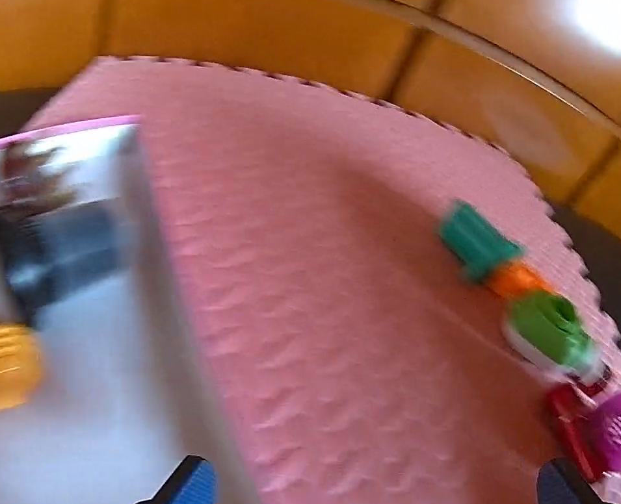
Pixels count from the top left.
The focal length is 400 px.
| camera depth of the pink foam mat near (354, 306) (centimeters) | 23.5 |
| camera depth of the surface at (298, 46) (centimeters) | 44.6 |
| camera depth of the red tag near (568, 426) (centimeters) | 19.2 |
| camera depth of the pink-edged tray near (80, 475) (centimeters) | 12.5 |
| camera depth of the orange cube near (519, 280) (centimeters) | 27.3 |
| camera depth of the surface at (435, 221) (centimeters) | 33.0 |
